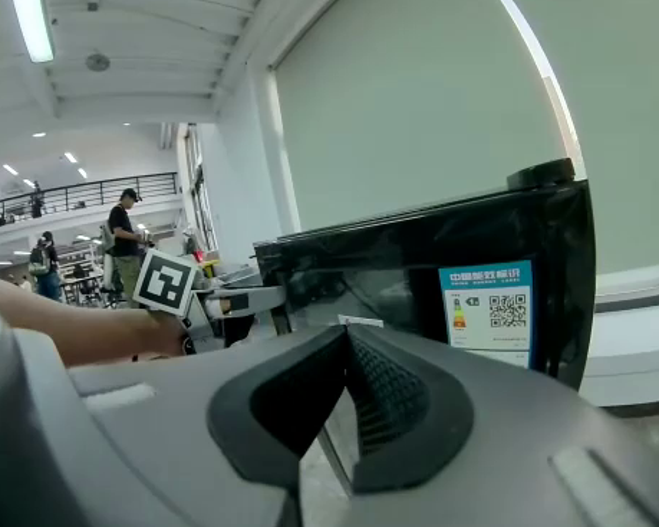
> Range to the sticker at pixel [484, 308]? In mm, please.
139 mm
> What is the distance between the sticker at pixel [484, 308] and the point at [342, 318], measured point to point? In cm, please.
15.1 cm
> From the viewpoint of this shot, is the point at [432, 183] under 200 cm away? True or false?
true
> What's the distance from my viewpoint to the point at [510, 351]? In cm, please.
13.3 cm
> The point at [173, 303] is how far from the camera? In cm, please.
22.5 cm
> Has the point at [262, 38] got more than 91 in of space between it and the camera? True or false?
false
